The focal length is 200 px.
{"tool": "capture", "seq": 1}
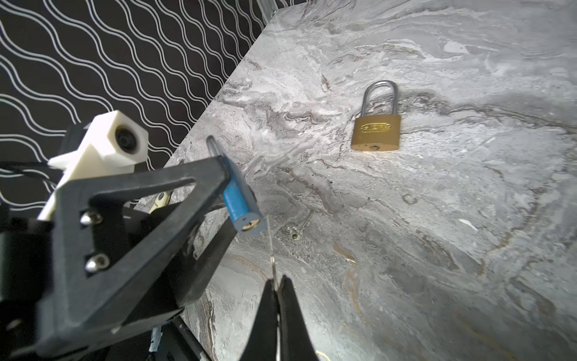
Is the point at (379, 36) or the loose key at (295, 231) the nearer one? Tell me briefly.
The loose key at (295, 231) is nearer.

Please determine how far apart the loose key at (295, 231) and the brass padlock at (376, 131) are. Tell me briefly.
Approximately 0.160 m.

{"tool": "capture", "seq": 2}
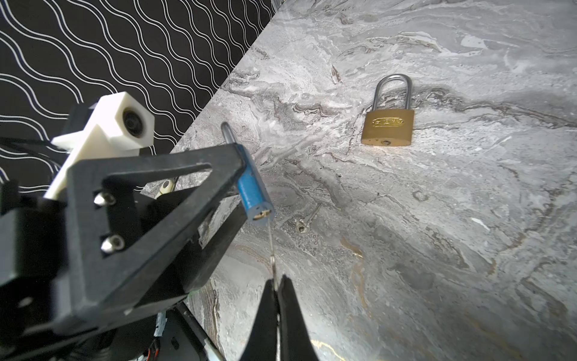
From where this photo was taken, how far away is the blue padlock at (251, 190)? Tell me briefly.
0.099 m from the camera.

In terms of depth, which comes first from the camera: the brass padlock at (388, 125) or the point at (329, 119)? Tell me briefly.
Pretty sure it's the brass padlock at (388, 125).

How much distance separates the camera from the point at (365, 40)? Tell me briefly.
The camera is 0.370 m from the point at (365, 40).

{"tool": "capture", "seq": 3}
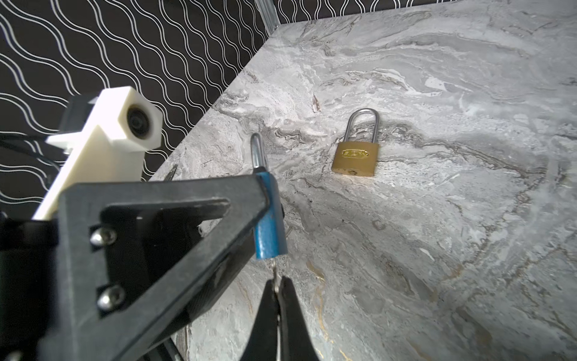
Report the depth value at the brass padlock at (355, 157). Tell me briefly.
Its depth is about 0.280 m.

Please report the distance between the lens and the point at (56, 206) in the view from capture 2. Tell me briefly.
0.094 m or so.

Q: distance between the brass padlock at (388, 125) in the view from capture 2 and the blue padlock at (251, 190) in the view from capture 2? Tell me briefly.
Best guess: 0.230 m.

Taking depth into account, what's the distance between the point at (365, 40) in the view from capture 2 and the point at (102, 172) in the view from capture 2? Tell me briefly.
About 0.434 m.

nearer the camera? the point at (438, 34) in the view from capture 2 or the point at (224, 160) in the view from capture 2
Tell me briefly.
The point at (224, 160) in the view from capture 2 is closer.

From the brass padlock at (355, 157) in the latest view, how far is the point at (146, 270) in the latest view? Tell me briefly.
Somewhere around 0.261 m.

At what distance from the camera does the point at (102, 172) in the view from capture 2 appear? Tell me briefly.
That's 0.094 m.

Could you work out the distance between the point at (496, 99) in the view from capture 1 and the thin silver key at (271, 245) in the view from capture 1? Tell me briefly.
The distance is about 0.311 m.

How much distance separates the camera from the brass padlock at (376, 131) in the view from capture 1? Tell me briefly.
Close to 0.262 m.

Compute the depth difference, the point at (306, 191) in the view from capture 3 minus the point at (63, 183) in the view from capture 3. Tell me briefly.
It's 0.198 m farther away.

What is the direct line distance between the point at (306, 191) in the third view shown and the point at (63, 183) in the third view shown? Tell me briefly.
I'd say 0.249 m.

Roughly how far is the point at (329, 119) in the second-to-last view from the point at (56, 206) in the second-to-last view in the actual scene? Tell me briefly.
Roughly 0.309 m.

